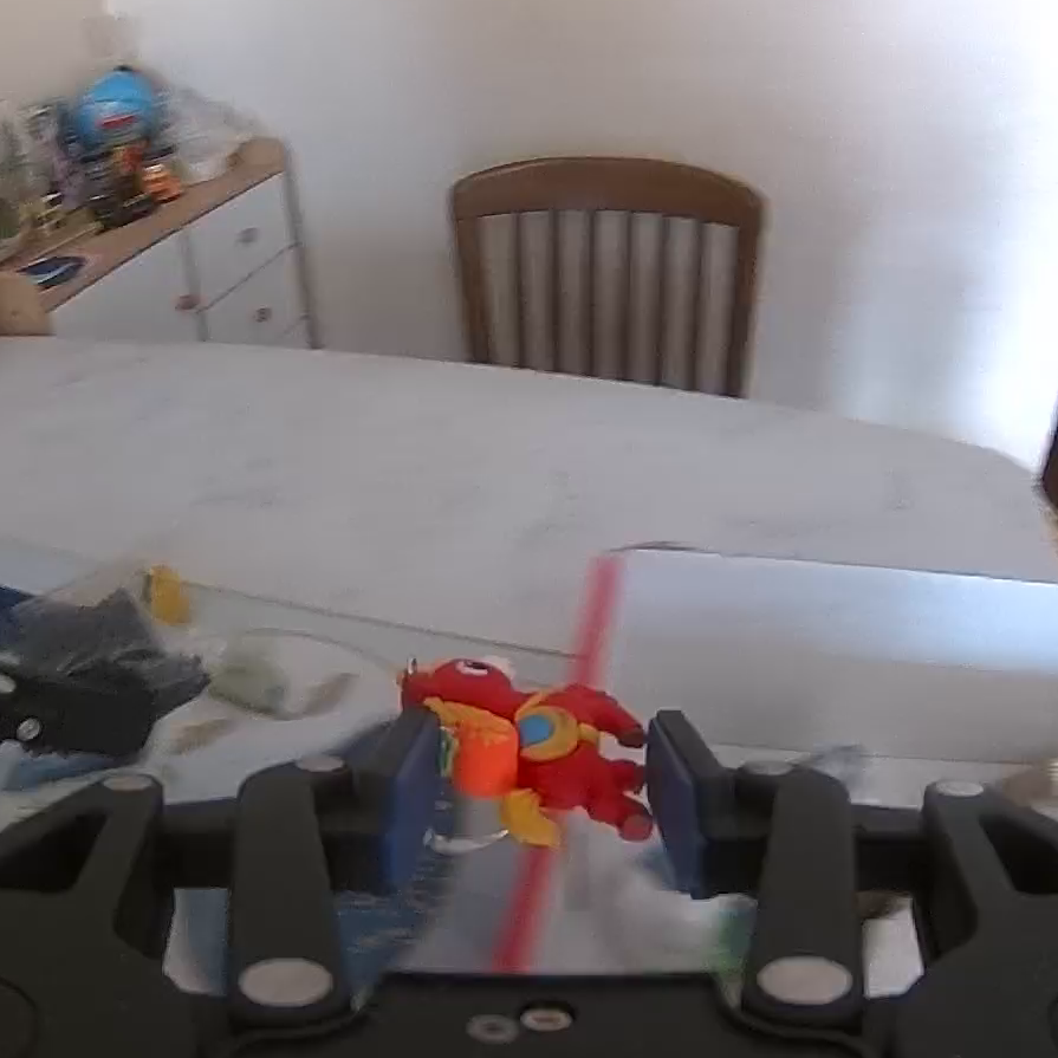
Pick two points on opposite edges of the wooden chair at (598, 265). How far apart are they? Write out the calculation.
Actual size ≈ 44.6 cm
Opposite edges: (453, 246), (757, 286)
Size in the image = sqrt((757 - 453)^2 + (286 - 246)^2) = 307 px
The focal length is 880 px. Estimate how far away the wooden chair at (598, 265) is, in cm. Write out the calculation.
Distance = focal length * actual size / size in the image = 880 * 44.6 / 307 = 127.8 cm
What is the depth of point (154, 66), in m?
1.285
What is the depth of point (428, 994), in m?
0.057
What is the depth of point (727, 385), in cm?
130.0
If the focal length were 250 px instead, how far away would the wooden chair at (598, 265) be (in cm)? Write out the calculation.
Distance = focal length * actual size / size in the image = 250 * 44.6 / 307 = 36.3 cm
